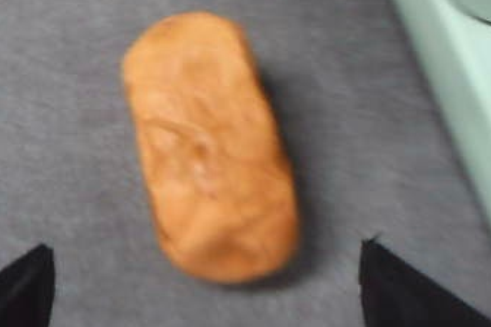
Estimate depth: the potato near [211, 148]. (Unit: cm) 21 centimetres.
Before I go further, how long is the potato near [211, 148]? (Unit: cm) 9 centimetres.
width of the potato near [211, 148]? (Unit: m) About 0.05 metres, judging by the image.
